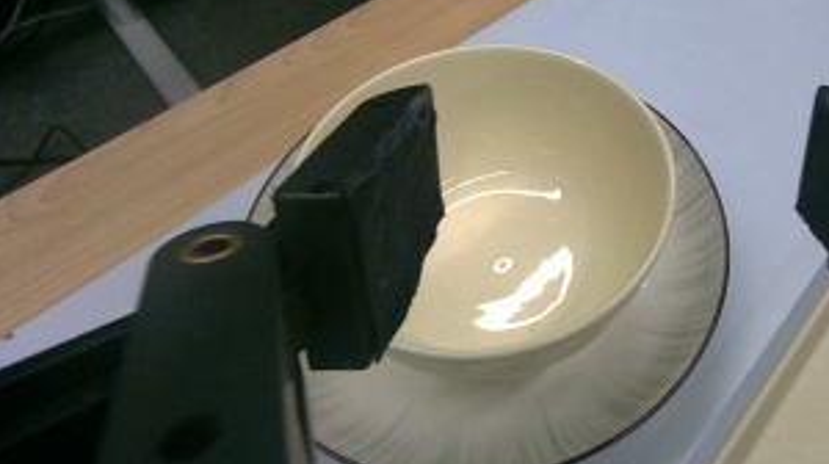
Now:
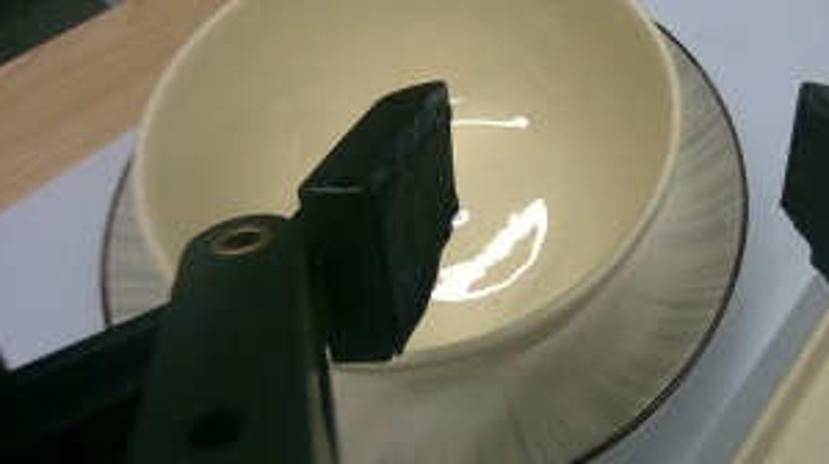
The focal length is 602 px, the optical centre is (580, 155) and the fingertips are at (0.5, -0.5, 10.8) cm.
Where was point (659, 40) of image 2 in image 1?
[657, 127]
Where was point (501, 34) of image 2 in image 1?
[539, 123]
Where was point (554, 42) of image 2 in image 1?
[580, 130]
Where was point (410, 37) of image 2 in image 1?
[468, 124]
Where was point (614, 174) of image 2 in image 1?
[626, 231]
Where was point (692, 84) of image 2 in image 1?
[686, 162]
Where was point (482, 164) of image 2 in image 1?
[520, 223]
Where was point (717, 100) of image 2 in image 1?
[706, 174]
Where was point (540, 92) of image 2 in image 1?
[568, 169]
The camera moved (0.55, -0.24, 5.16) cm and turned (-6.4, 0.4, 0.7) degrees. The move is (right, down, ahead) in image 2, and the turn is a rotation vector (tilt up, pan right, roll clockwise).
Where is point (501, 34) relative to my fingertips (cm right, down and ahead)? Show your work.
Match in image 1: (539, 123)
Lens distortion: small
With the camera's turn undone = (539, 123) rotated by (6.4, -0.4, -0.7) degrees = (533, 55)
Parallax in x = 533 - 501 = 32 px
Pixels from centre = 533 - 580 = -47 px
Depth = (focal length * move right - pixels from centre * move ahead) / parallax = (602 * 0.55 - (-47) * 5.16) / 32 = (331.1 - (-242.52)) / 32 = 573.62 / 32 = 17.9 cm
Right of the camera = (x - centre x) * depth / focal length = (501 - 580) * 17.9 / 602 = -2.3 cm
Down from the camera = (y - centre y) * depth / focal length = (34 - 155) * 17.9 / 602 = -3.6 cm
Offset = (right, down, depth) - fingertips = (-2.3, -3.6, 17.9) - (0.5, -0.5, 10.8) = (-2.8, -3.1, 7.1) cm
Between the fingers? no
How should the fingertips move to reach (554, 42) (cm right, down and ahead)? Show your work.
Match in image 1: (580, 130)
Lens distortion: small
With the camera's turn undone = (580, 130) rotated by (6.4, -0.4, -0.7) degrees = (575, 62)
Parallax in x = 575 - 554 = 21 px
Pixels from centre = 575 - 580 = -5 px
Depth = (focal length * move right - pixels from centre * move ahead) / parallax = (602 * 0.55 - (-5) * 5.16) / 21 = (331.1 - (-25.8)) / 21 = 356.9 / 21 = 17.0 cm
Right of the camera = (x - centre x) * depth / focal length = (554 - 580) * 17.0 / 602 = -0.7 cm
Down from the camera = (y - centre y) * depth / focal length = (42 - 155) * 17.0 / 602 = -3.2 cm
Offset = (right, down, depth) - fingertips = (-0.7, -3.2, 17.0) - (0.5, -0.5, 10.8) = (-1.2, -2.7, 6.2) cm
Between the fingers? no
